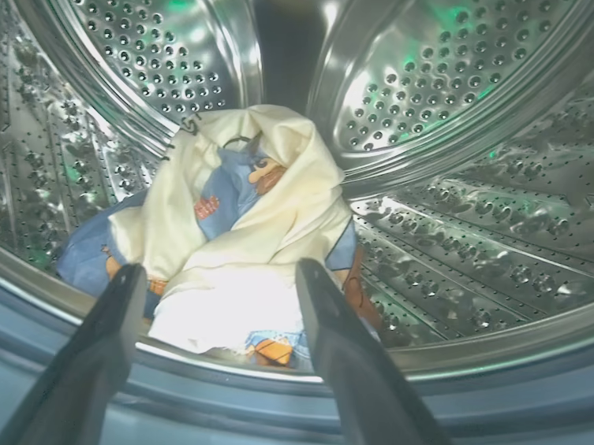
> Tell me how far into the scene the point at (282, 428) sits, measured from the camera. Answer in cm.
The camera is separated from the point at (282, 428) by 18.1 centimeters.
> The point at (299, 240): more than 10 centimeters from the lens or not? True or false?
true
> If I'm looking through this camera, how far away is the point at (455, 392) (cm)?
The point at (455, 392) is at a depth of 17.0 centimeters.
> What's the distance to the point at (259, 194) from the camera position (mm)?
The point at (259, 194) lies at roughly 217 millimeters from the camera.
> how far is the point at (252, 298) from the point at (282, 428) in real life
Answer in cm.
Going straight from the point at (282, 428) to the point at (252, 298) covers 6.1 centimeters.
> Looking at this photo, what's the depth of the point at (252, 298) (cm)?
The point at (252, 298) appears at a camera distance of 20.0 centimeters.
